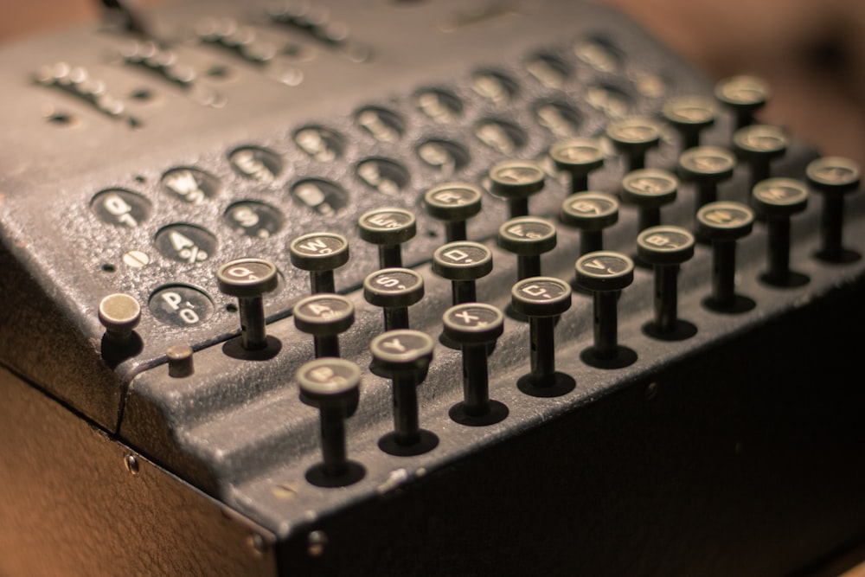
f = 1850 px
1. depth from camera for the round key at (333, 414)
Options: 390 millimetres | 219 millimetres
390 millimetres
2. What's the additional depth of the point at (842, 447) compared with the point at (528, 430)?
Options: 22 millimetres | 35 millimetres | 85 millimetres | 54 millimetres
85 millimetres
3. From this vantage point, how far off is the point at (768, 435)?
Options: 761 millimetres | 471 millimetres | 291 millimetres
471 millimetres
4. Find the real distance, not the image one, between the round key at (333, 414) and the point at (842, 447).
Options: 84 millimetres | 42 millimetres | 169 millimetres
169 millimetres
